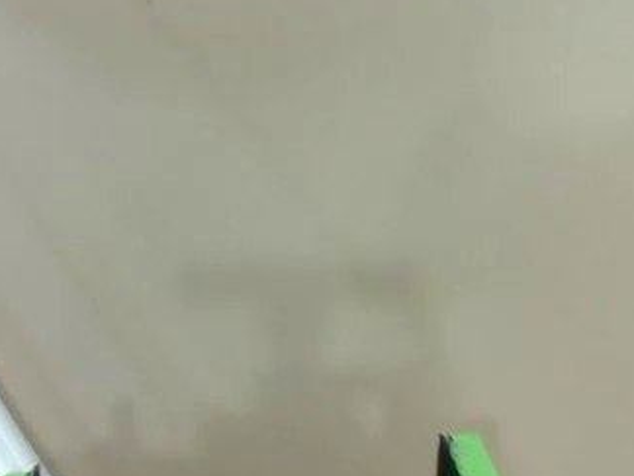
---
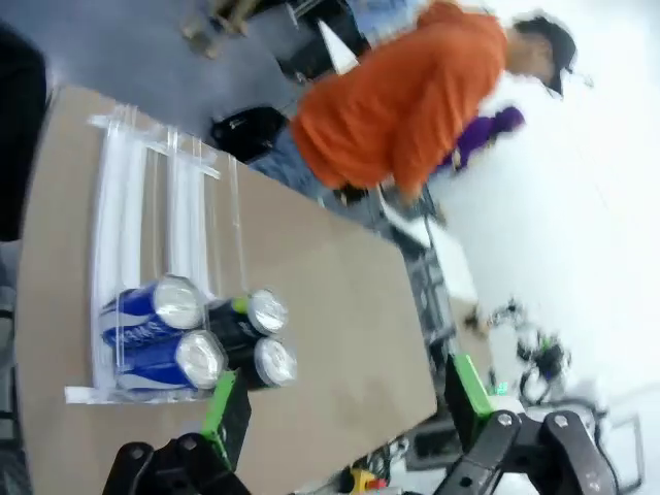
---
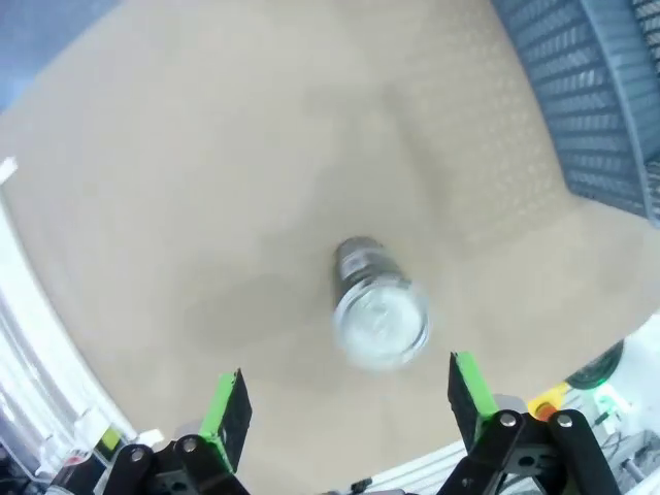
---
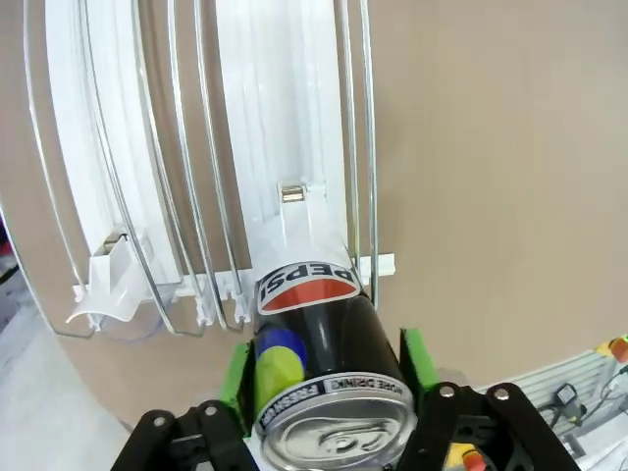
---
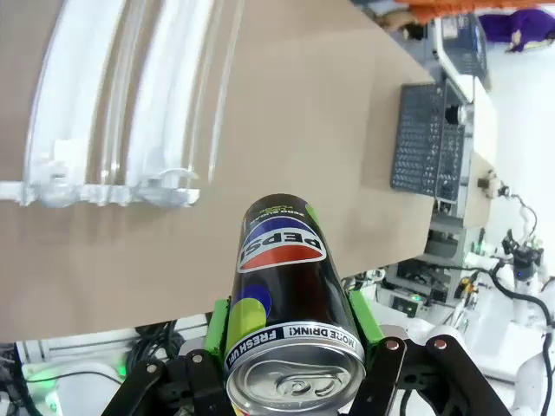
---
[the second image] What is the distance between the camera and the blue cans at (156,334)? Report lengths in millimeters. About 308 mm.
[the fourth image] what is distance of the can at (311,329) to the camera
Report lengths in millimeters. About 115 mm.
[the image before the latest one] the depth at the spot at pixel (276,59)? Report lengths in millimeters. About 181 mm.
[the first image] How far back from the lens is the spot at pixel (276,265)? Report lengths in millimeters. About 244 mm.
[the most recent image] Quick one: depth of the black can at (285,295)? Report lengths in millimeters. About 107 mm.
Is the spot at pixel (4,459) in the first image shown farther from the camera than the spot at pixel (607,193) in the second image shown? No.
